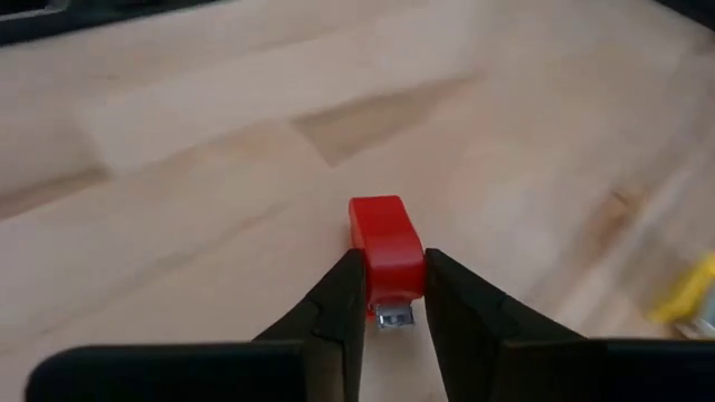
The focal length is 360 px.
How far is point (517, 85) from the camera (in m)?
0.21
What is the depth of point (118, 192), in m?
0.13
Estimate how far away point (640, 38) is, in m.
0.28
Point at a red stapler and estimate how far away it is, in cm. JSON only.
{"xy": [385, 248], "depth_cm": 9.9}
